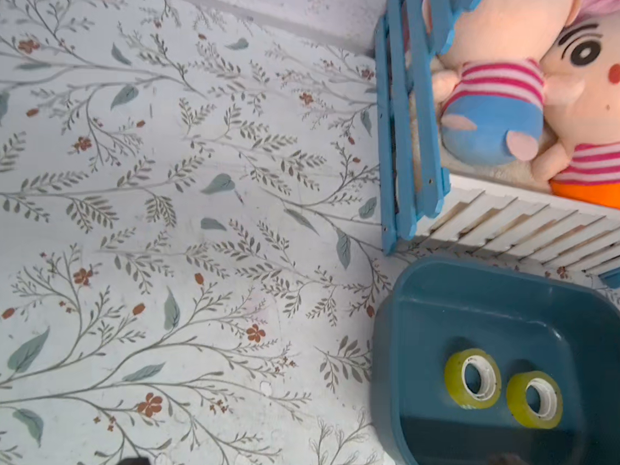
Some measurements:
Could a parallel gripper set to 11 centimetres close around the tape near (469, 358)?

yes

Find the distance between the roll near (542, 418) and the camera. [centimetres] Roughly is fine. Say it as you would aloud.

thirty-four centimetres

